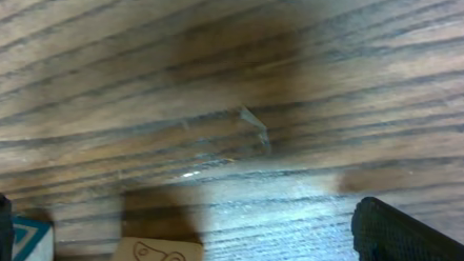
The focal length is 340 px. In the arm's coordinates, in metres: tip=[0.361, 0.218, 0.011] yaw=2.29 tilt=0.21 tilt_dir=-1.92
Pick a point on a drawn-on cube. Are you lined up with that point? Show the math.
Drawn-on cube: at (155, 260)
Spot straight below the gripper: (195, 181)
Error right in the image ≈ -0.012 m
Error up in the image ≈ -0.024 m
Image right, in the arm's axes = (cos(yaw), sin(yaw)) = (cos(2.29), sin(2.29)) = (-0.659, 0.752)
Image up, in the arm's axes = (-sin(yaw), cos(yaw)) = (-0.752, -0.659)
Move = error right × image right + error up × image up = -0.012 × (-0.659, 0.752) + (-0.024) × (-0.752, -0.659) = (0.026, 0.007) m
New position = tip + move = (0.361, 0.218) + (0.026, 0.007) = (0.387, 0.225) m
Length of the move = √(0.026² + 0.007²) = 0.027 m
Lined up (within 0.02 m)? 0.027 ≥ 0.02, so no
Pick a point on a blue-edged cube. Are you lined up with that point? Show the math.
Blue-edged cube: at (32, 242)
Spot straight below the gripper: (195, 181)
Error right in the image ≈ -0.053 m
Error up in the image ≈ -0.020 m
Image right, in the arm's axes = (cos(yaw), sin(yaw)) = (cos(2.29), sin(2.29)) = (-0.659, 0.752)
Image up, in the arm's axes = (-sin(yaw), cos(yaw)) = (-0.752, -0.659)
Move = error right × image right + error up × image up = -0.053 × (-0.659, 0.752) + (-0.020) × (-0.752, -0.659) = (0.050, -0.027) m
New position = tip + move = (0.361, 0.218) + (0.050, -0.027) = (0.411, 0.191) m
Length of the move = √(0.050² + (-0.027)²) = 0.057 m
Lined up (within 0.02 m)? 0.057 ≥ 0.02, so no
